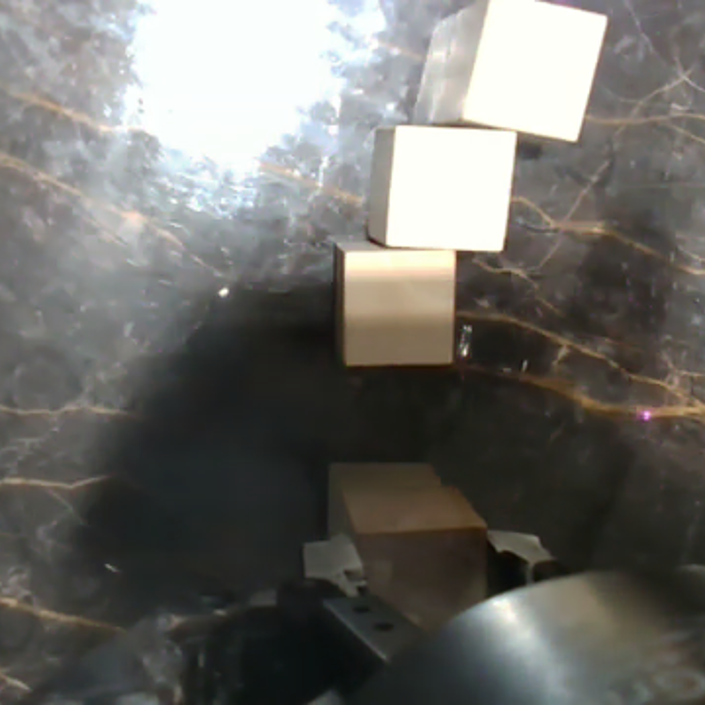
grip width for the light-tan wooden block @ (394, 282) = 1.2 in.
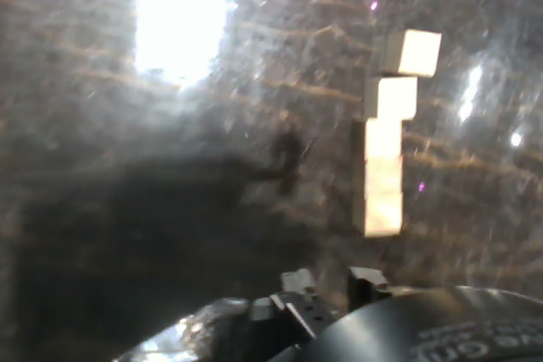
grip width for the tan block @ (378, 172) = 1.5 in.
